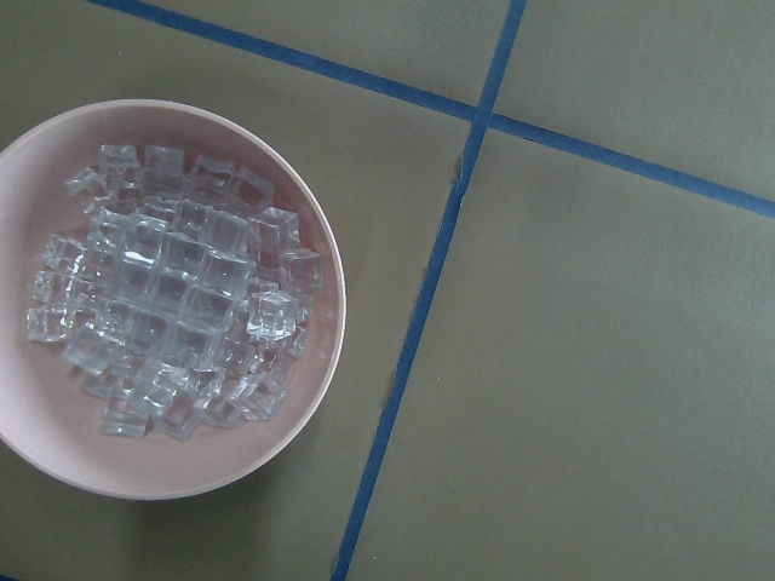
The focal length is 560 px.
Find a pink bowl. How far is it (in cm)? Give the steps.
Pixel: (50, 423)
Endpoints: (172, 103), (172, 496)
Size in the image = 496 - 103 = 393 px
Real size: about 20.0 cm
Distance = focal length * real size / size in the image = 560 * 20.0 / 393 = 28.5 cm
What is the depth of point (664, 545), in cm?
39.3
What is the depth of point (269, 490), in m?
0.39
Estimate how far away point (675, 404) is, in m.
0.39
